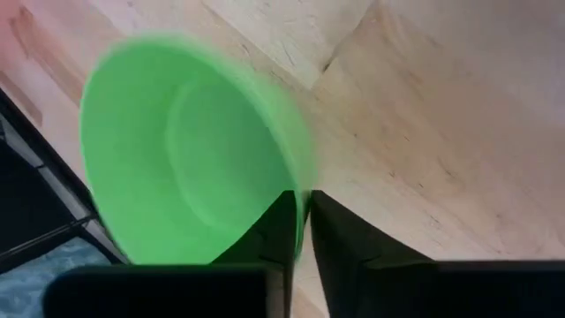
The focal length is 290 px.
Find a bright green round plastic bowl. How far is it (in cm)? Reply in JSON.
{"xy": [197, 146], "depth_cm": 15.7}
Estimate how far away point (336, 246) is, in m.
0.077
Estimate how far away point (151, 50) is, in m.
0.124
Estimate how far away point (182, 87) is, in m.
0.144
